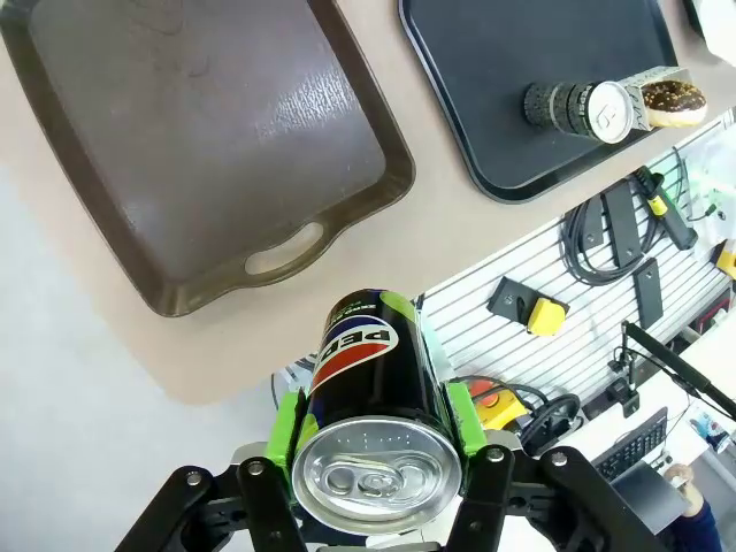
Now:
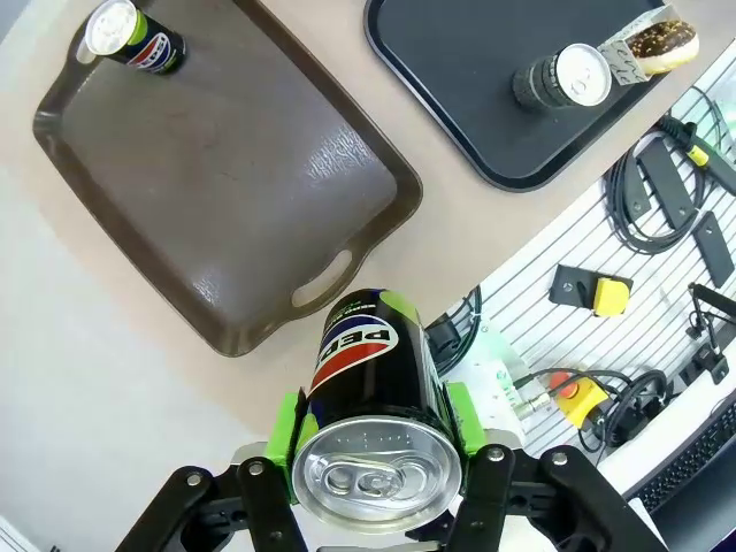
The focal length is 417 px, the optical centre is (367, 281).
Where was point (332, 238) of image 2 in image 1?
[305, 207]
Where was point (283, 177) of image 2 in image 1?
[267, 130]
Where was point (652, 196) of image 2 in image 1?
[606, 231]
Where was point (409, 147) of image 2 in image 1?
[408, 131]
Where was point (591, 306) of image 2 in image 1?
[526, 322]
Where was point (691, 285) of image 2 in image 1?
[624, 322]
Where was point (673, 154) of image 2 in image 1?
[634, 198]
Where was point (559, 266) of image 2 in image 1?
[504, 278]
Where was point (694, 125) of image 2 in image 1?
[661, 177]
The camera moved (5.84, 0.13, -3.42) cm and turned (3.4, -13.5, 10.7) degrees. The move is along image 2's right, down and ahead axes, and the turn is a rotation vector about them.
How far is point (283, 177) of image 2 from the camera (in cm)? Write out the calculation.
In image 1: (267, 130)
Lens distortion: too large to triangulate
Depth ~ 40.4 cm
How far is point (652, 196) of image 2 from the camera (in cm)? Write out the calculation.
In image 1: (606, 231)
Lens distortion: too large to triangulate
Depth ~ 56.3 cm
